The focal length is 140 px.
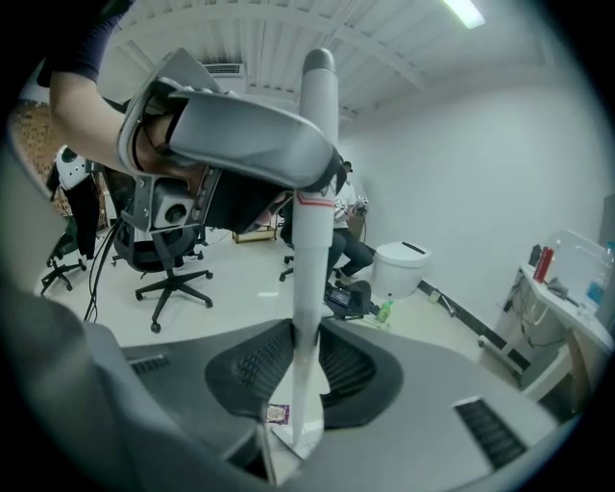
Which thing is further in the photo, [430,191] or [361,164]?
[361,164]

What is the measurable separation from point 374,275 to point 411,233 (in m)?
0.926

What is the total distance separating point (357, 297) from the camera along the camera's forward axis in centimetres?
78.9

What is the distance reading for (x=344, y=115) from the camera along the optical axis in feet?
8.649

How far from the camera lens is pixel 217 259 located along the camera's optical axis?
5.150 ft

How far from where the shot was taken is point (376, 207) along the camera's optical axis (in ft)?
7.770

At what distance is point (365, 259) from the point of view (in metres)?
1.297

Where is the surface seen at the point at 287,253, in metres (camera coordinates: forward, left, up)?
(2.056, 0.284, -0.141)

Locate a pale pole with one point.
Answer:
(313, 191)

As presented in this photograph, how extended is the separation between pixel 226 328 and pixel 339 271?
4.127ft

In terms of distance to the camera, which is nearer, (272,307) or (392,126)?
(272,307)

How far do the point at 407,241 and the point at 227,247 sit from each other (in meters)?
2.552

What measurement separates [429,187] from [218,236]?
3.171 meters

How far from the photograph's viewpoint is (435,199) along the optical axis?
4.482 ft

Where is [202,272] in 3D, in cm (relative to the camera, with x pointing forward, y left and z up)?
(109.3, 92.5, -25.5)

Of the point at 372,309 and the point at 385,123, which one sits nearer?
the point at 372,309

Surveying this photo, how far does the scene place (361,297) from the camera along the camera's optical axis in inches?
30.62

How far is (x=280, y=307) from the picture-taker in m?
1.096
